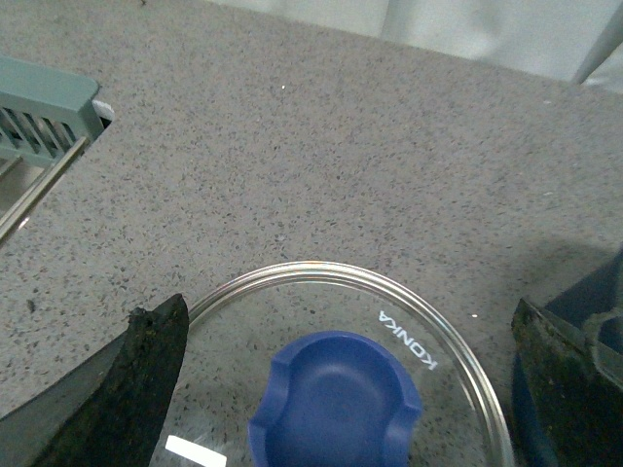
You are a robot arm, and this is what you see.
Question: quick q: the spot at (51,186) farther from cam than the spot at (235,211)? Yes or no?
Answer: yes

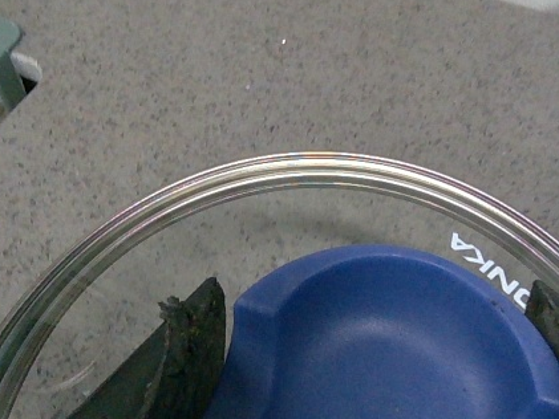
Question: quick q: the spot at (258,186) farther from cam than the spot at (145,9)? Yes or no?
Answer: no

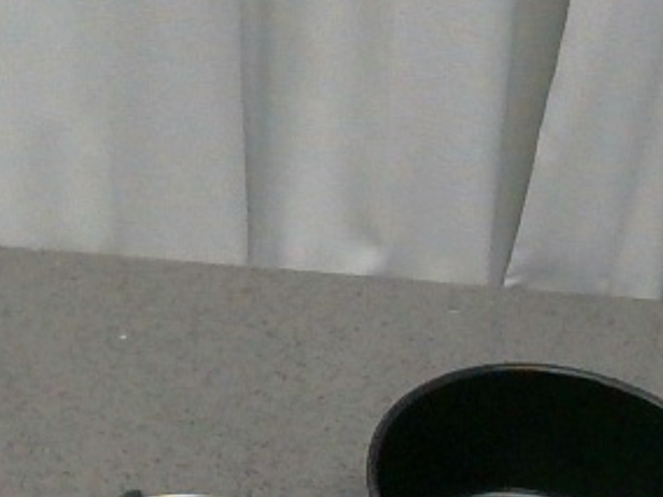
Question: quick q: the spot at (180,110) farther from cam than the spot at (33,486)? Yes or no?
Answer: yes

